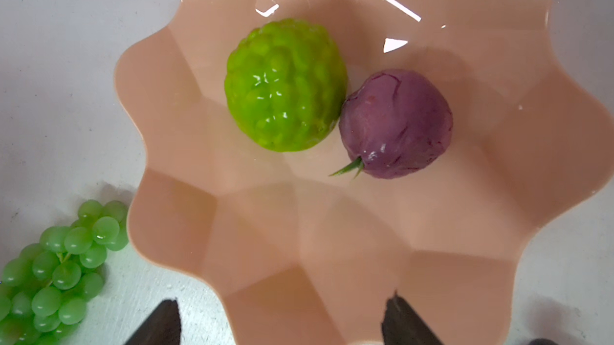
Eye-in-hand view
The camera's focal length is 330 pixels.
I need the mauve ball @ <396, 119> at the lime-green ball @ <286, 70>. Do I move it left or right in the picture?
Left.
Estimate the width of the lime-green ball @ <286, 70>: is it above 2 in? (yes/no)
Yes.
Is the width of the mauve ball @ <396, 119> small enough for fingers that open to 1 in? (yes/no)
No.
